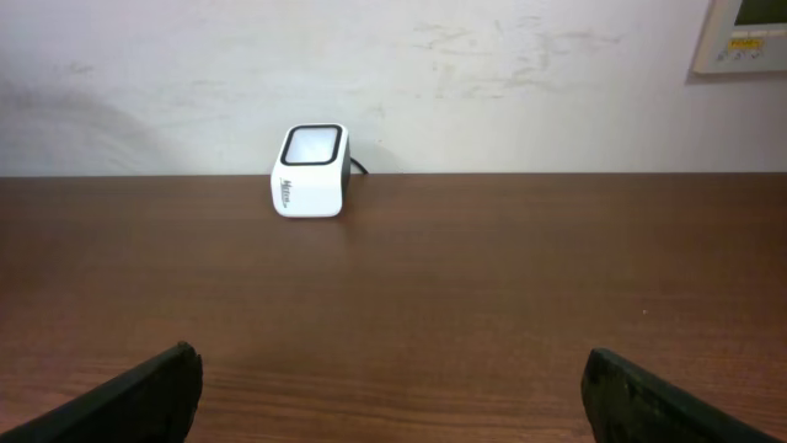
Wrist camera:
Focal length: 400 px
Give the along-axis distance from the fingertip plane to the scanner.
15.8 inches.

teleop check: sideways distance from claw to the scanner?
Left 3.9 inches.

